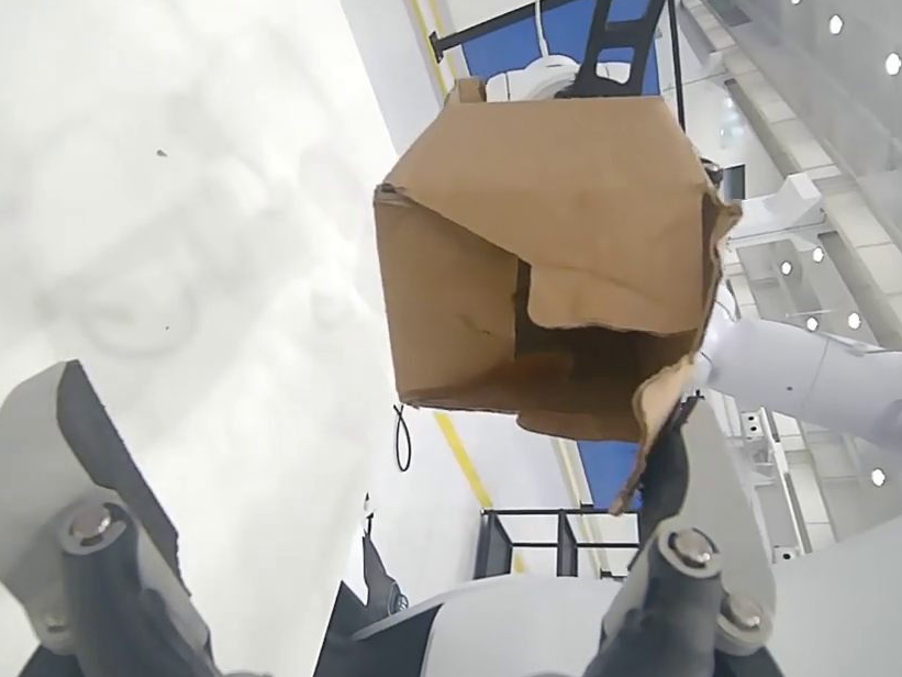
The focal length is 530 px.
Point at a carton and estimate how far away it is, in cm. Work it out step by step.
Pixel: (566, 224)
Endpoints: (373, 212), (715, 295)
Apparent size = √((715 − 373)² + (295 − 212)²) = 352 px
Physical size ≈ 8.6 cm
Depth = focal length × physical size ÷ apparent size = 530 × 8.6 ÷ 352 = 12.9 cm
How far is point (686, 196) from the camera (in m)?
0.12
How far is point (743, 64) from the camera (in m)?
5.59
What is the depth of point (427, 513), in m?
2.08
